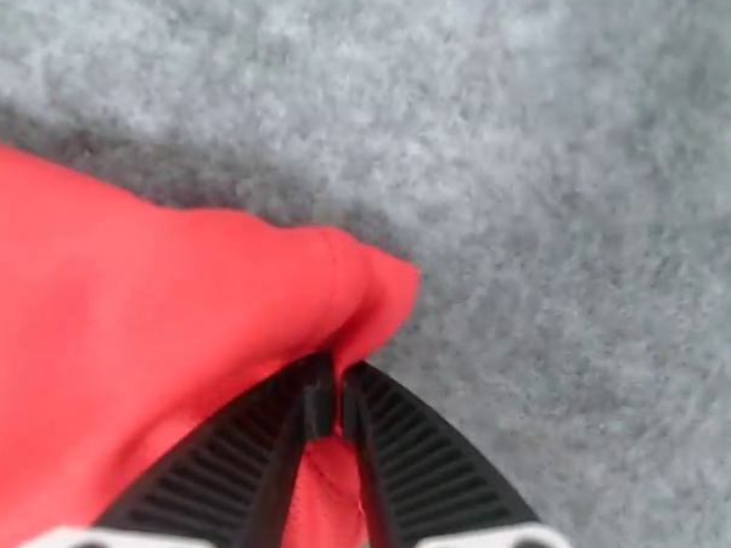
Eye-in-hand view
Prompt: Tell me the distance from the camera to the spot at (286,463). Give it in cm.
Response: 10.1

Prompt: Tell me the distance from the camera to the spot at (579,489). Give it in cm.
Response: 13.6

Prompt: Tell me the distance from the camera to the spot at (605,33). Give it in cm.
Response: 10.9

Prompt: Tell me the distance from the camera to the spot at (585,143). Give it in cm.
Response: 11.4

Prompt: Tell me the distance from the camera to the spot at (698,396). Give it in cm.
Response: 13.2

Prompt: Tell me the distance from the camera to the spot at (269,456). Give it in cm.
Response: 9.6

